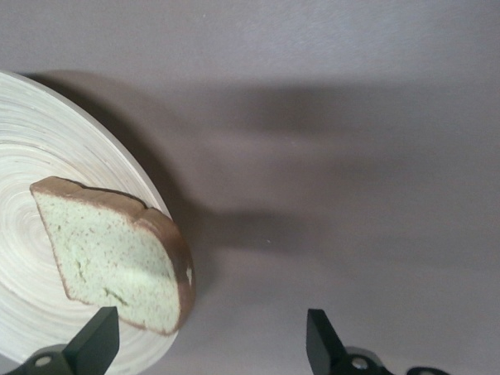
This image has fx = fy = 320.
Input: Is the bread located at [122, 252] beyond where the jaws end up after a 4.9 centimeters advance along their pointing direction? True or false?
Output: True
Input: Align with the bread located at [122, 252]: left or right?
Output: Left
